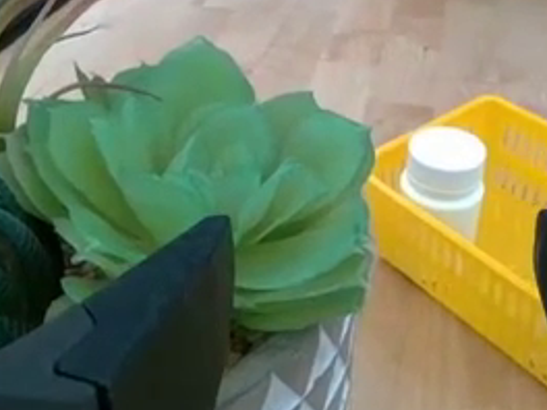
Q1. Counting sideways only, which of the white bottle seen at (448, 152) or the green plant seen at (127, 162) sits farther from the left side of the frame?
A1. The white bottle

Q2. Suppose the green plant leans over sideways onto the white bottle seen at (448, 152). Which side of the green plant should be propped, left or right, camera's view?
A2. Right

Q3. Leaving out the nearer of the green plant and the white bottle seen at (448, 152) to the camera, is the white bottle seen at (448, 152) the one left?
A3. Yes

